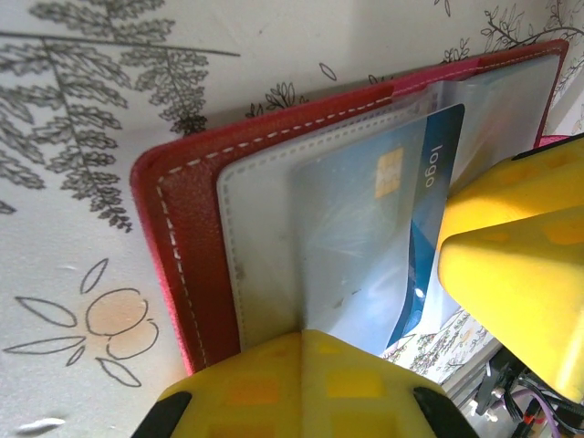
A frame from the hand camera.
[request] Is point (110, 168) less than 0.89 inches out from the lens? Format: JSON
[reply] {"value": false}
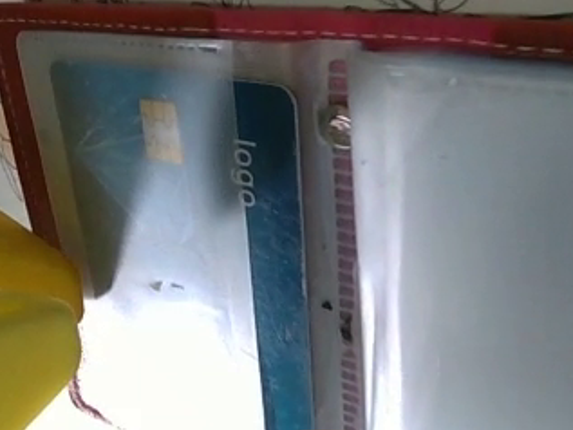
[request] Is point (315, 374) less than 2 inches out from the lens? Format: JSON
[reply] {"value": false}
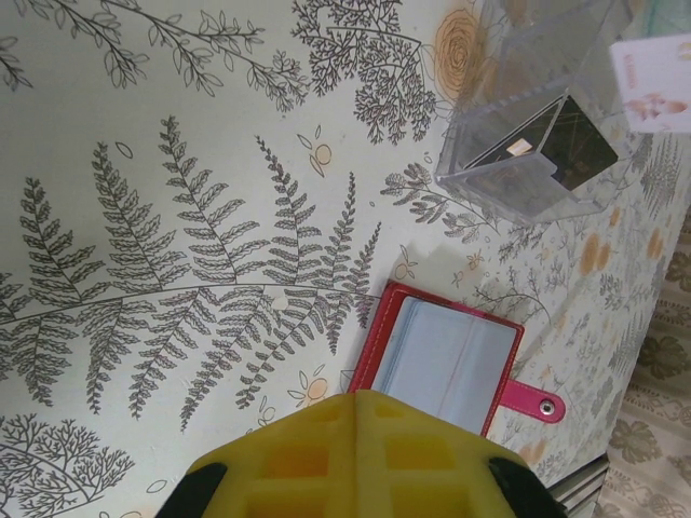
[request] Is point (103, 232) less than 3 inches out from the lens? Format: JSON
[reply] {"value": false}
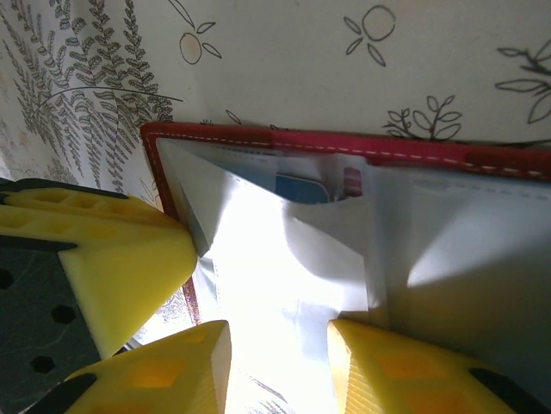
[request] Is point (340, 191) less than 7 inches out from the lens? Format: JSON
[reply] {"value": true}
